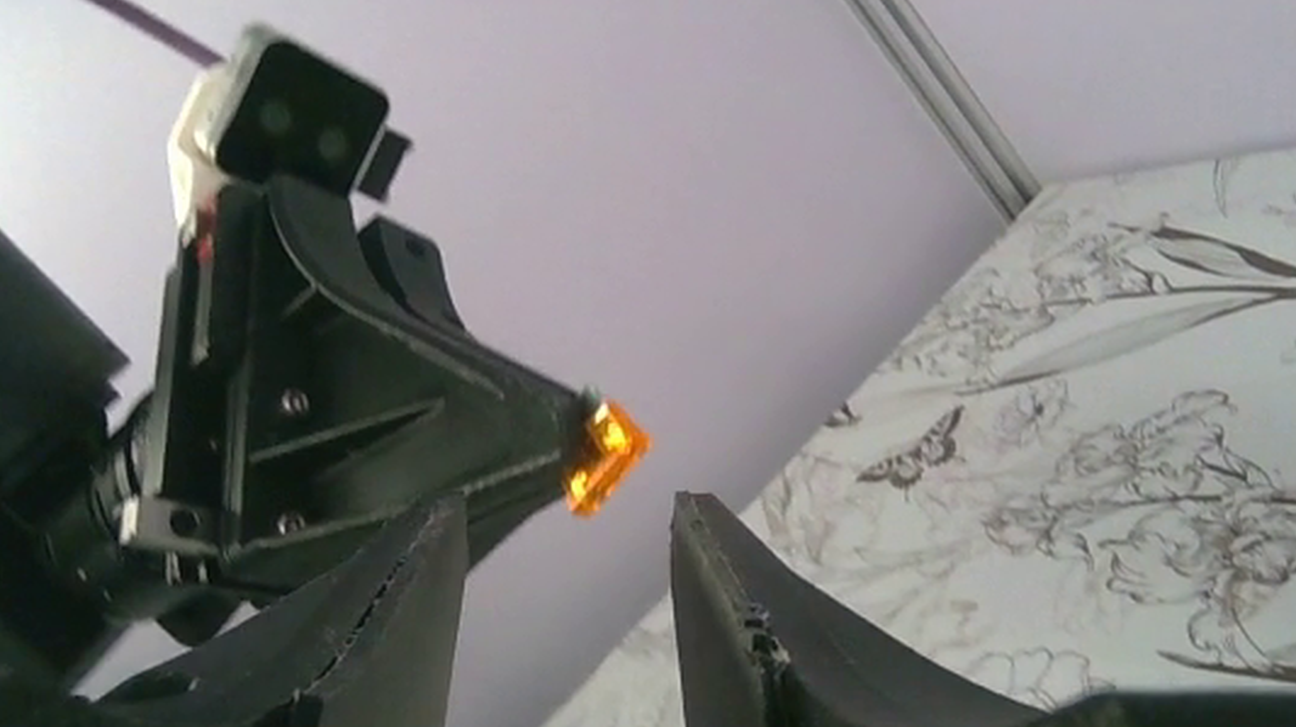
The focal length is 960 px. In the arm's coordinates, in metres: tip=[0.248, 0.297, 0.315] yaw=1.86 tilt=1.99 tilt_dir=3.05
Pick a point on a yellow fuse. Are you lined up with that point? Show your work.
Yellow fuse: at (616, 443)
Going straight down, the gripper lands: below the image
Gap right in the image ≈ 0.013 m
Gap up in the image ≈ 0.019 m
Image right, in the arm's axes = (cos(yaw), sin(yaw)) = (cos(1.86), sin(1.86)) = (-0.285, 0.958)
Image up, in the arm's axes = (-sin(yaw), cos(yaw)) = (-0.958, -0.285)
Move = gap right × image right + gap up × image up = 0.013 × (-0.285, 0.958) + 0.019 × (-0.958, -0.285) = (-0.022, 0.007) m
Goal = tip + move = (0.248, 0.297) + (-0.022, 0.007) = (0.226, 0.304) m
Distance to move = √((-0.022)² + 0.007²) = 0.023 m
Lined up (within 0.02 m)? 0.023 ≥ 0.02, so no
